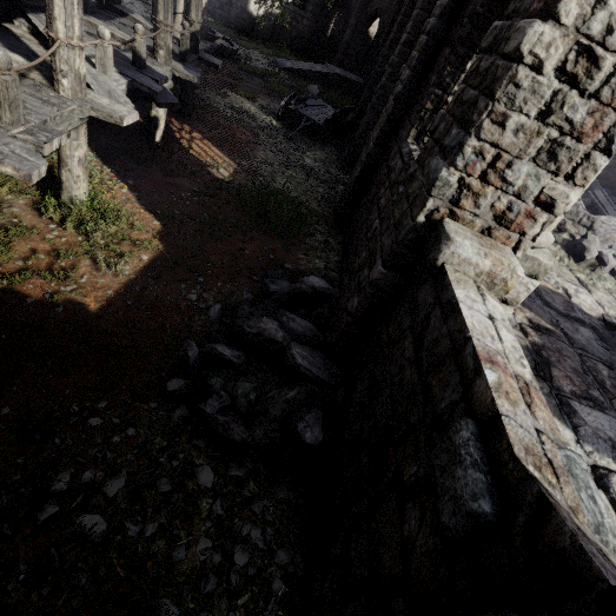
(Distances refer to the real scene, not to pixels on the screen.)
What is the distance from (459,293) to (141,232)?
590 cm

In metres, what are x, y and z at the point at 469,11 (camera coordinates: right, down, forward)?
(2.86, -5.27, 6.31)

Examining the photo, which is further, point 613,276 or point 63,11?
point 613,276

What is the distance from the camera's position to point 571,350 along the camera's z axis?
574 centimetres

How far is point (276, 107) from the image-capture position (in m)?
15.8

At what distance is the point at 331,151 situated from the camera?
46.6 feet

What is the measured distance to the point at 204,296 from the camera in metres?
6.38

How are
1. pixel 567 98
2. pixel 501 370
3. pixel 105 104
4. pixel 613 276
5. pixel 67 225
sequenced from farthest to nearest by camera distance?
pixel 613 276
pixel 67 225
pixel 105 104
pixel 567 98
pixel 501 370

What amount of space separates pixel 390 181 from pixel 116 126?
7386mm

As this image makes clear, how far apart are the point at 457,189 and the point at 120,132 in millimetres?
9056

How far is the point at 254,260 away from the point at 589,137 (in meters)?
5.63

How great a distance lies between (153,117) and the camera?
9259 mm

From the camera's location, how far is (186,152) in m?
9.84

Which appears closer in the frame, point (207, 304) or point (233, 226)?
point (207, 304)

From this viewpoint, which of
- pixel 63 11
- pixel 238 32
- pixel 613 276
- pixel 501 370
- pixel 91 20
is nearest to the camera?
pixel 501 370

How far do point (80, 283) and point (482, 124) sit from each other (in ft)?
18.8

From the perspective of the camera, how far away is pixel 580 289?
814 centimetres

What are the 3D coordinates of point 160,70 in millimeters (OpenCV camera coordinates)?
(-3301, -5357, 8025)

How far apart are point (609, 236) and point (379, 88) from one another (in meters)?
8.04

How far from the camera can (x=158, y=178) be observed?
8.49 m

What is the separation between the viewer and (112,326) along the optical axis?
5.35 m

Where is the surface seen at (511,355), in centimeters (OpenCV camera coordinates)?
(165, 37, 310)

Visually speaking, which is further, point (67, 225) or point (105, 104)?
point (67, 225)
